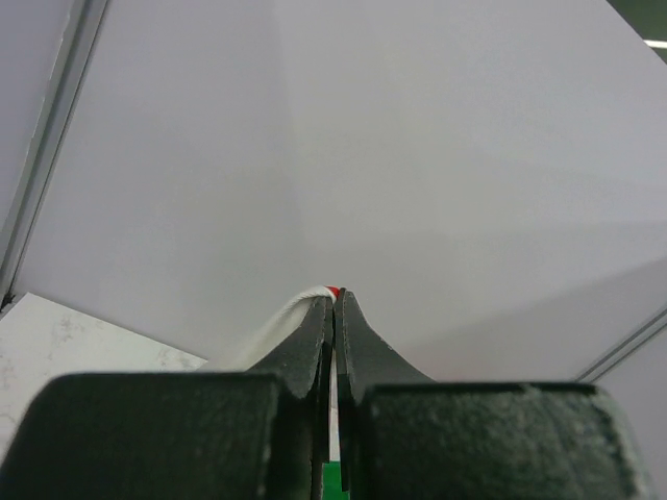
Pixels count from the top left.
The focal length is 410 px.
Operator: Farther one, the spot at x=165, y=50 or the spot at x=179, y=243? Answer in a sentence.
Robot: Between the spot at x=165, y=50 and the spot at x=179, y=243, the greater distance from the camera belongs to the spot at x=179, y=243.
Operator: From where this photo was taken, how far away is the spot at x=96, y=260 in metres? Answer in a sentence.
Robot: The depth of the spot at x=96, y=260 is 0.737 m.
Operator: Is the spot at x=520, y=184 or the spot at x=364, y=353 the nearer one? Answer in a sentence.
Robot: Of the spot at x=520, y=184 and the spot at x=364, y=353, nearest the camera position is the spot at x=364, y=353.
